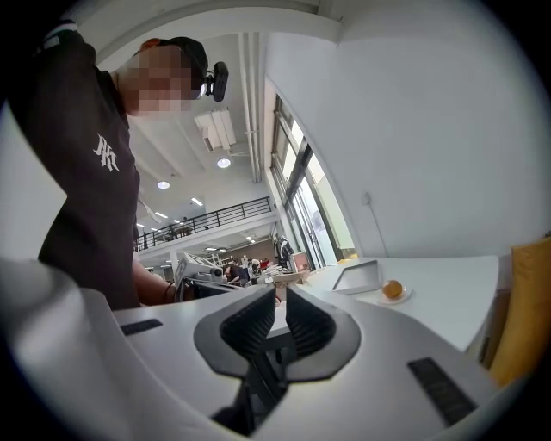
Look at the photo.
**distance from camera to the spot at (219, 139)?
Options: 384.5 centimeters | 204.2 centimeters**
384.5 centimeters

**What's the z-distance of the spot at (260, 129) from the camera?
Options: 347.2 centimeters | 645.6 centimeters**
347.2 centimeters

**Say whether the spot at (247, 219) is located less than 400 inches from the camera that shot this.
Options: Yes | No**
Yes

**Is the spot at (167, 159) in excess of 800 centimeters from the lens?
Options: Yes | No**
No

